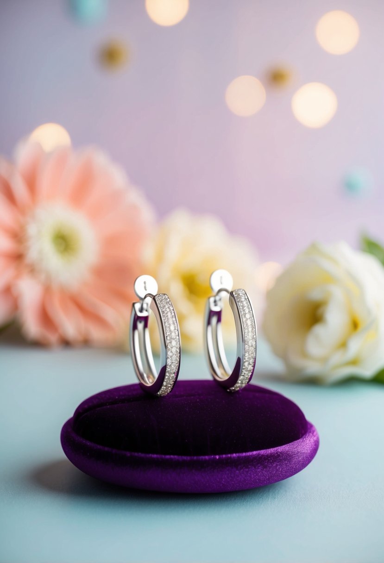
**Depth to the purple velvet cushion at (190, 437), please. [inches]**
It's about 8.1 inches away.

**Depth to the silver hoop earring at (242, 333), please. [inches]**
It's about 9.2 inches away.

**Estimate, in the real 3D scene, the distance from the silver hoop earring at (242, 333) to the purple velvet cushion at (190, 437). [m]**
The distance is about 0.037 meters.

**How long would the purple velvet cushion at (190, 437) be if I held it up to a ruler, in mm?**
Probably 58 millimeters.

